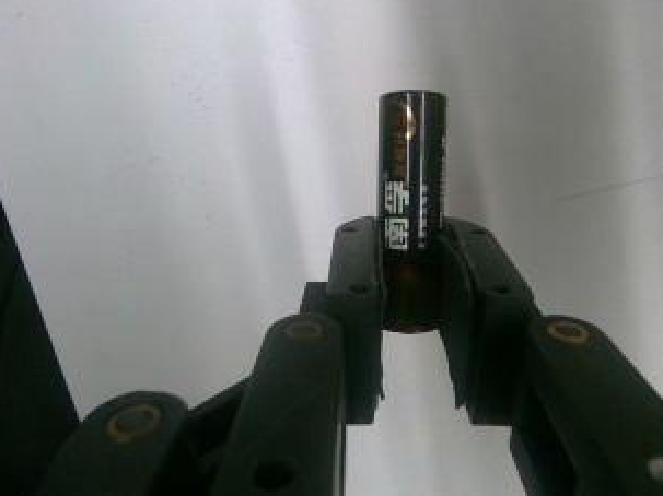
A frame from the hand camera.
In the depth comparison of the dark battery at (x=412, y=171) and the spot at pixel (x=309, y=213), the closer one is the dark battery at (x=412, y=171).
The spot at pixel (x=469, y=204) appears at a camera distance of 18.9 cm.
A string stretched from the dark battery at (x=412, y=171) to the spot at pixel (x=165, y=293) would measure 14.3 cm.
The spot at pixel (x=204, y=241) is at a depth of 19.4 cm.
Looking through the camera, the spot at pixel (x=165, y=293) is about 19.8 cm away.
From where the picture was taken, the spot at pixel (x=246, y=337) is about 20.1 cm away.
The actual distance between the spot at pixel (x=75, y=232) and the spot at pixel (x=246, y=337) is close to 7.8 cm.
